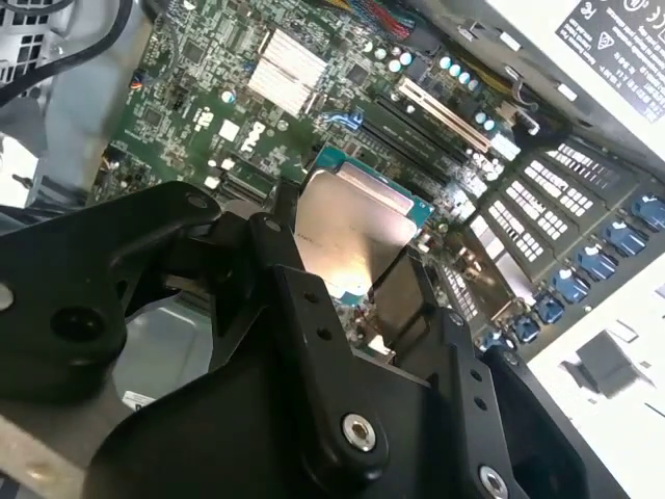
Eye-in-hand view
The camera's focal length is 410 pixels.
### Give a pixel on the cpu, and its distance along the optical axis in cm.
x=349, y=234, 14.6 cm

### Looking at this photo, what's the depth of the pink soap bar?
not visible

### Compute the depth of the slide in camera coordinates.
not in frame

